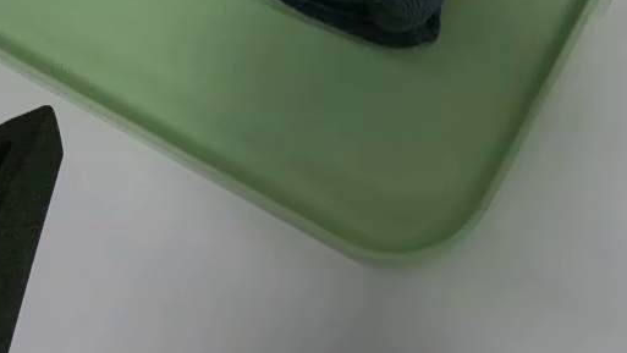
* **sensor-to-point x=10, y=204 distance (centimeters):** 9.8
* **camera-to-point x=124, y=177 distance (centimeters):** 29.7
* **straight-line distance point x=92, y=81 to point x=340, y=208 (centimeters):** 10.8
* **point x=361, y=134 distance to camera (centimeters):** 28.0
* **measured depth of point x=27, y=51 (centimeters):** 30.8
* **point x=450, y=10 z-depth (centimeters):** 27.9
